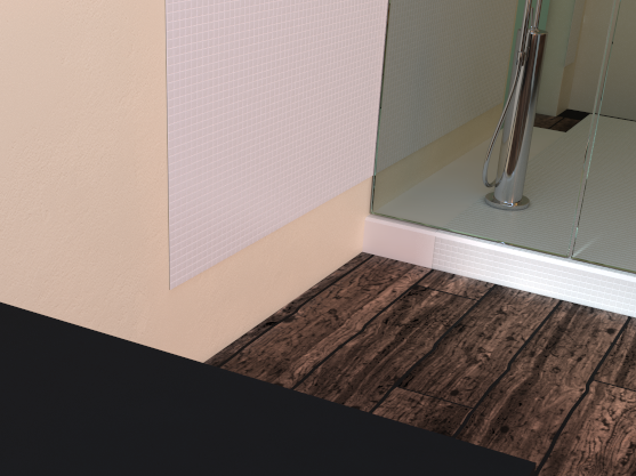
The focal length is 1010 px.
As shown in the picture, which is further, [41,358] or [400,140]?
[400,140]

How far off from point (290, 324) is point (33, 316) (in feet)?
5.77

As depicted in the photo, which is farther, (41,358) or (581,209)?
(581,209)

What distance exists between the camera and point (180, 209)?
231cm

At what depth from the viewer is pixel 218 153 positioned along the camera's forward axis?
2383 millimetres

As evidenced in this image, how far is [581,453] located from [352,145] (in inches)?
47.0

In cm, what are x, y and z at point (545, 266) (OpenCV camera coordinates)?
(69, 9, 302)

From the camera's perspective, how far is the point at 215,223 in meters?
2.45

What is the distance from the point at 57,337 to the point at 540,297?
2.23 metres

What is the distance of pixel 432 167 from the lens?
10.2 feet

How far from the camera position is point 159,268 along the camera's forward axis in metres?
2.30

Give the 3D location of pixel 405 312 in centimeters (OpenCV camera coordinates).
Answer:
(25, 21, 291)

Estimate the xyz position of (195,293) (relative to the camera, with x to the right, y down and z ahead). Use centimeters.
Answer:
(-29, 14, 246)

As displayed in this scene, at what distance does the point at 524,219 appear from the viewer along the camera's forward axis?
3.02 meters

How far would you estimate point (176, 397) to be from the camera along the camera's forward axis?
3.04 ft

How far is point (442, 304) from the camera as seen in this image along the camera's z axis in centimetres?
297

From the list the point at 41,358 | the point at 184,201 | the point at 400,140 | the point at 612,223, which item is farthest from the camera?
the point at 400,140

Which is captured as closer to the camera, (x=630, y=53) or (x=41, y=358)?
(x=41, y=358)

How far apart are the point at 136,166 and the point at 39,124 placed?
308 mm

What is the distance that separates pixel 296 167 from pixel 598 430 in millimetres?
1048

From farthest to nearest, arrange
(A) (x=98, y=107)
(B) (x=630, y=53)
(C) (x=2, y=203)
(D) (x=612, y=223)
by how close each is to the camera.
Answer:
(D) (x=612, y=223), (B) (x=630, y=53), (A) (x=98, y=107), (C) (x=2, y=203)

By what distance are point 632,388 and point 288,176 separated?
1.06 metres

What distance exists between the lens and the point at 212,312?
2.56 metres
